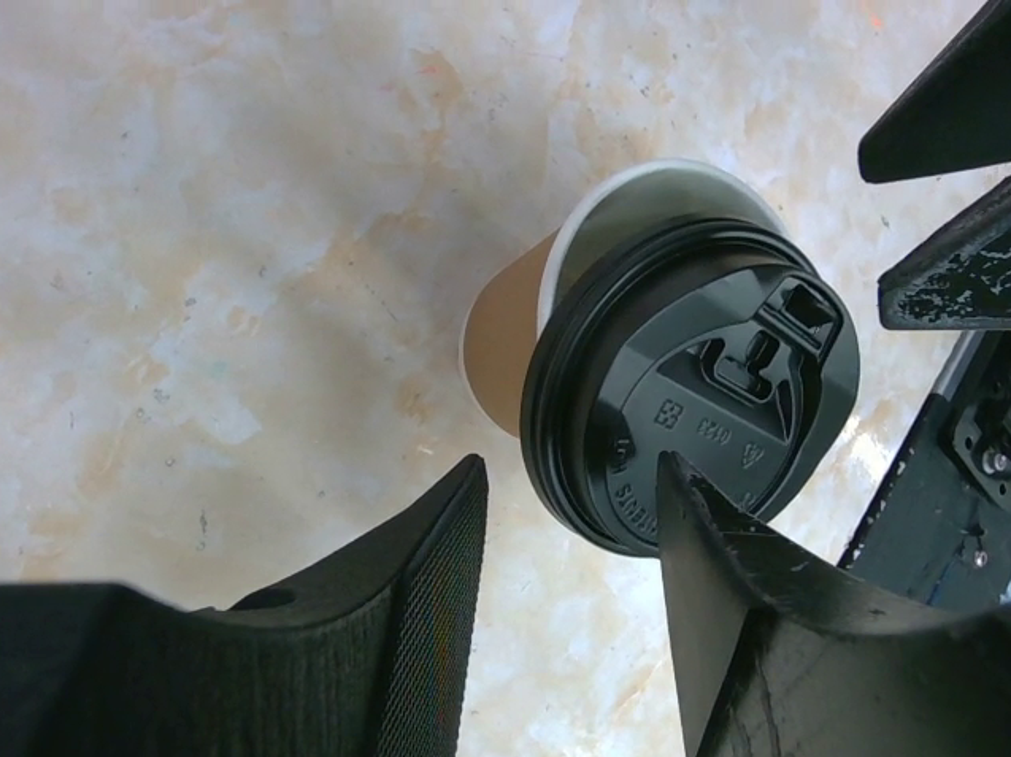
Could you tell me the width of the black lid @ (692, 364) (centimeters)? 8.2 centimeters
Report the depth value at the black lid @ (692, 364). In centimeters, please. 15.0 centimeters
